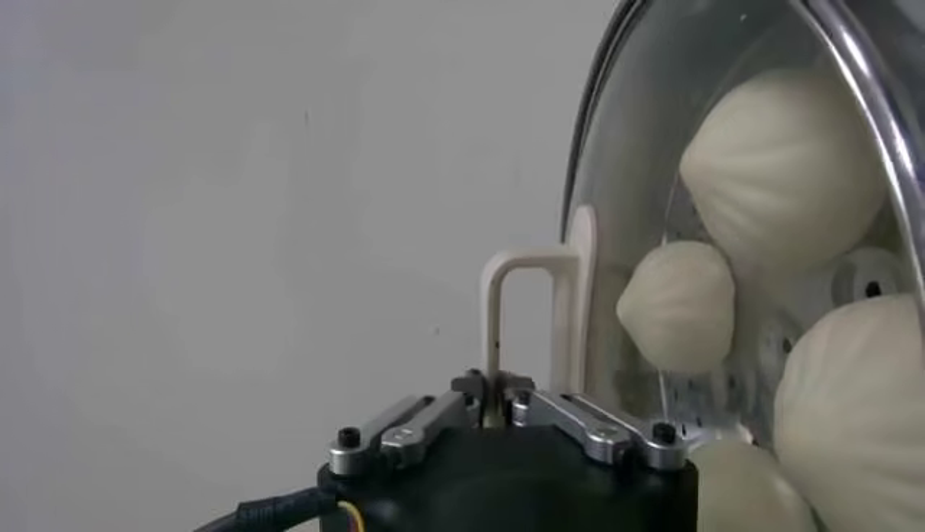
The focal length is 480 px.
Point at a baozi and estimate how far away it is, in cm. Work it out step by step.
Pixel: (675, 305)
Edge pixels: (674, 243), (674, 370)
Span in the image = 370 - 243 = 127 px
Physical span ≈ 7.0 cm
Distance from the camera = focal length × physical span / span in the image = 480 × 7.0 / 127 = 26.5 cm
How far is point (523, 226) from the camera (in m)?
0.504
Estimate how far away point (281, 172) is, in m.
0.494
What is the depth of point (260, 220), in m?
0.501
